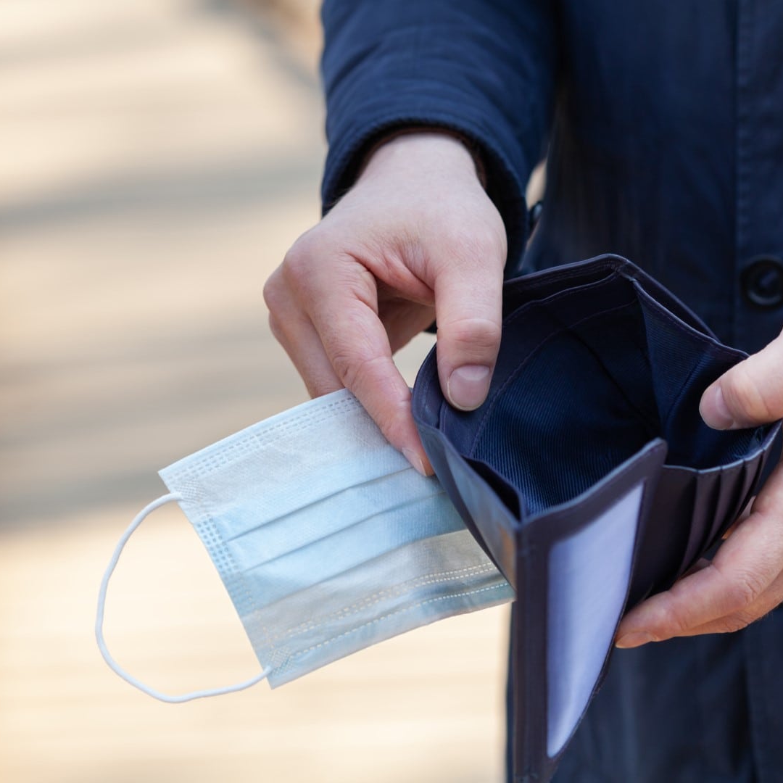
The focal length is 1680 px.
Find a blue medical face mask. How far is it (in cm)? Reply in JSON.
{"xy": [320, 541], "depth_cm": 65.5}
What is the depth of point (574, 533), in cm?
55.6
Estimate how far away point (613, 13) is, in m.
0.73
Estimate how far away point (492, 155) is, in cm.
72.8
